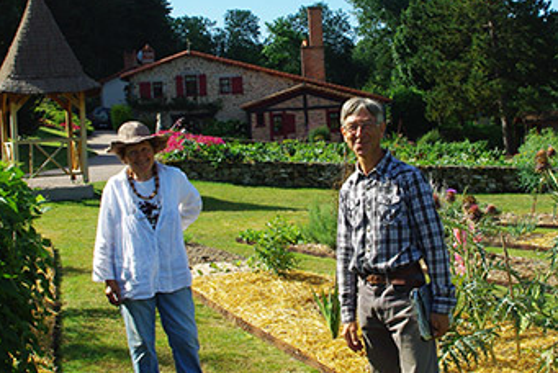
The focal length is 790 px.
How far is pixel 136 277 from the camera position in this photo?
474 cm

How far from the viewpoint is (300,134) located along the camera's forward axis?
4246 cm

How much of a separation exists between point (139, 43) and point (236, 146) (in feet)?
151

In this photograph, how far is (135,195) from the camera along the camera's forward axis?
4855mm

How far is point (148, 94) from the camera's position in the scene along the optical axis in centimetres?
4616

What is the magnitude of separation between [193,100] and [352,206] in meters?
42.0

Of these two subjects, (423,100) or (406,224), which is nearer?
(406,224)

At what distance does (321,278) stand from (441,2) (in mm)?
36250

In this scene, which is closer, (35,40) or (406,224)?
(406,224)

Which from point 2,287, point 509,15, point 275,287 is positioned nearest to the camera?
point 2,287

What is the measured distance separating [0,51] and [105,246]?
29577 mm

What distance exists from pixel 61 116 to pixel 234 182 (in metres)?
22.1

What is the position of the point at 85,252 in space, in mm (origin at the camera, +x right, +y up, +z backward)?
(-2534, -863, -10640)

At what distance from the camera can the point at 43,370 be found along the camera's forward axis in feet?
17.7

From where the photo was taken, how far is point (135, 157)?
4.84m

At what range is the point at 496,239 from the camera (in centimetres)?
1083

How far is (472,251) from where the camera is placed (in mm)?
5512

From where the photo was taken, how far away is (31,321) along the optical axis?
4.03m

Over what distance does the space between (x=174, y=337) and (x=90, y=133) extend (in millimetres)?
41722

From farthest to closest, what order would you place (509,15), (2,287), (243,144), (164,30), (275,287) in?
1. (164,30)
2. (509,15)
3. (243,144)
4. (275,287)
5. (2,287)

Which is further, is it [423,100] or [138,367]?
[423,100]

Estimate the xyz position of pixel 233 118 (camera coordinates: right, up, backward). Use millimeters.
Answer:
(-2595, 3886, -45174)

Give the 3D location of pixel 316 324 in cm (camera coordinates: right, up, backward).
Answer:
(32, -114, -665)
